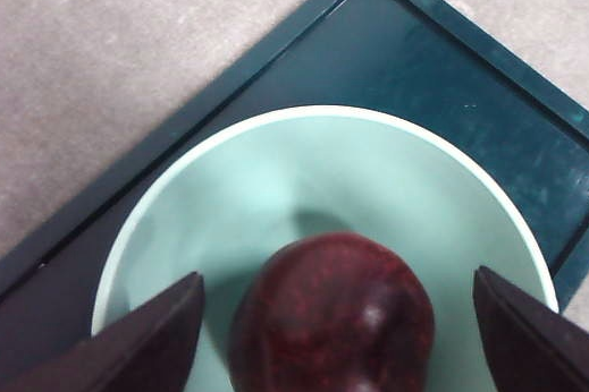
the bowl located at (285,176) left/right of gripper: left
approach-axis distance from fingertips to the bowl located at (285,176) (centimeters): 6.3
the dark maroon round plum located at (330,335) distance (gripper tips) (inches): 0.7
